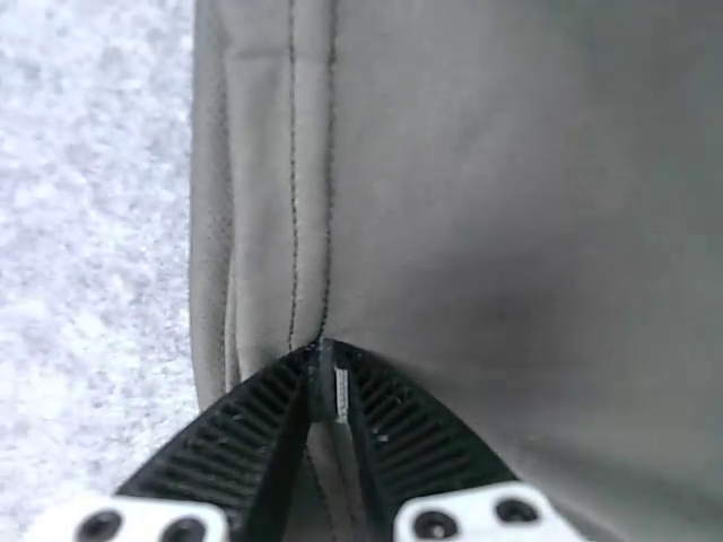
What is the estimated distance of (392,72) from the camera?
9.3cm

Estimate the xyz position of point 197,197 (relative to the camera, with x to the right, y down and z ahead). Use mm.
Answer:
(-30, -13, 101)

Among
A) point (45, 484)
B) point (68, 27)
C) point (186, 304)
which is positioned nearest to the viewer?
point (68, 27)

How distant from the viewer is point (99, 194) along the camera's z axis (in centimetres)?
10.2

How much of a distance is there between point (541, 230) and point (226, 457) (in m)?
0.075

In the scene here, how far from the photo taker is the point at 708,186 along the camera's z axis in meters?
0.100

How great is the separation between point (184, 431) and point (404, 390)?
1.66 inches

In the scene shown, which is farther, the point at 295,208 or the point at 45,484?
the point at 45,484

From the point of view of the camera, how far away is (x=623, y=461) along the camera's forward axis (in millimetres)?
127

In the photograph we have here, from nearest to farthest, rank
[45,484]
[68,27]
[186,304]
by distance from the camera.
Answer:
1. [68,27]
2. [186,304]
3. [45,484]

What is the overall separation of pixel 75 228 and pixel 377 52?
0.069 meters

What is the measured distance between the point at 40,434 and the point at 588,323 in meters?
0.133

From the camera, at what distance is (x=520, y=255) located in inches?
4.26

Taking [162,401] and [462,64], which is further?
[162,401]

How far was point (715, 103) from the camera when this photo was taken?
9.2 cm

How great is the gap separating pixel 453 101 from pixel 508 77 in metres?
0.010

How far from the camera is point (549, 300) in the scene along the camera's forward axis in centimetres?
11.3

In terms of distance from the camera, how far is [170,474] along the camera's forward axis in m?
0.083

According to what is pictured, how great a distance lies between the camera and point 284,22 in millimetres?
89

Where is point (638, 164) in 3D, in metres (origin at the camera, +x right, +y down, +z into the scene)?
(0.056, -0.020, 0.100)

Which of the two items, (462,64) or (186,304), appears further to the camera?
(186,304)

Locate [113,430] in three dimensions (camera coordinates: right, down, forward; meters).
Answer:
(-0.058, 0.040, 0.126)

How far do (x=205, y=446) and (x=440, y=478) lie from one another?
0.040m
